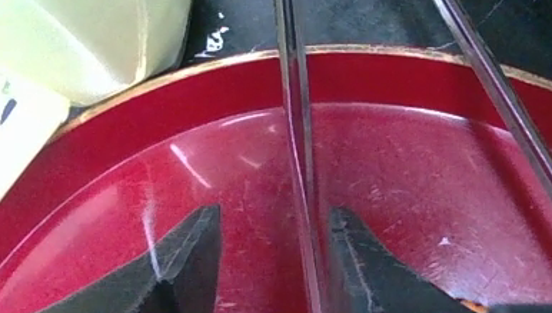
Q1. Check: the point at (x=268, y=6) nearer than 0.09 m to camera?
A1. no

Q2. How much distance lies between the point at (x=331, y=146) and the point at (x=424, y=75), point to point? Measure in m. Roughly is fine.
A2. It comes to 0.04 m.

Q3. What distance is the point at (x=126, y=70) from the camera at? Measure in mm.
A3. Depth: 174 mm.

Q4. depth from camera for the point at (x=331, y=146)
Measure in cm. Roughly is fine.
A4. Roughly 19 cm.

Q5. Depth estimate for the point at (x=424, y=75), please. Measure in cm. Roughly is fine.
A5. That's 18 cm.

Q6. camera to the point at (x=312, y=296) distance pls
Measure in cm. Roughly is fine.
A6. I'd say 19 cm.

